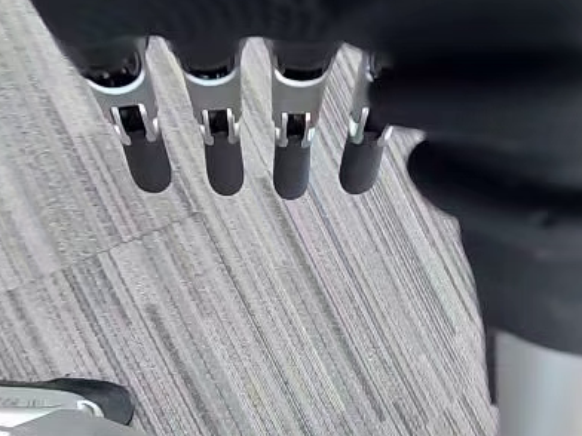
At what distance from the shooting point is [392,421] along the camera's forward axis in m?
0.69

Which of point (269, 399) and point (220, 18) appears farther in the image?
point (269, 399)

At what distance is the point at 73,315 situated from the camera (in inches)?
21.38

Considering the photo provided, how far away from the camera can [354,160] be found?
0.15 metres

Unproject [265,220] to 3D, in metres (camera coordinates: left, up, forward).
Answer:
(0.039, -0.004, 0.691)

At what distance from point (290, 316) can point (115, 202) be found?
29.5cm

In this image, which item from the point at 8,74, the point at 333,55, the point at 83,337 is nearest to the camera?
the point at 333,55

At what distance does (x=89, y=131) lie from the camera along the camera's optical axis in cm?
61.3

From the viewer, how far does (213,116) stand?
146 millimetres

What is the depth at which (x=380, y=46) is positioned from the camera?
5.6cm

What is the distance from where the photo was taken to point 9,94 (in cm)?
58.3

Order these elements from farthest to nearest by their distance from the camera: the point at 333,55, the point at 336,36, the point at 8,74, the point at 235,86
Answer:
the point at 8,74
the point at 235,86
the point at 333,55
the point at 336,36

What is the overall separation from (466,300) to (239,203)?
17.82 inches

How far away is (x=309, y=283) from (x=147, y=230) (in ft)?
0.83

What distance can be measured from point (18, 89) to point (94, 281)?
26.2 centimetres

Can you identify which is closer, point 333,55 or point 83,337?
point 333,55

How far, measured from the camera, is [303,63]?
0.12m

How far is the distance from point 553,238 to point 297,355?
635 millimetres

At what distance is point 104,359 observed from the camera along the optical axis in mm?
543

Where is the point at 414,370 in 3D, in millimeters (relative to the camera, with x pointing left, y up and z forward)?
(-206, -252, 734)

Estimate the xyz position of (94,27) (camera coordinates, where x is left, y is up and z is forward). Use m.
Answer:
(0.030, 0.028, 0.071)

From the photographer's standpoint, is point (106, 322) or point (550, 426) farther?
point (106, 322)

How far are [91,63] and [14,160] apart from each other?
0.55m
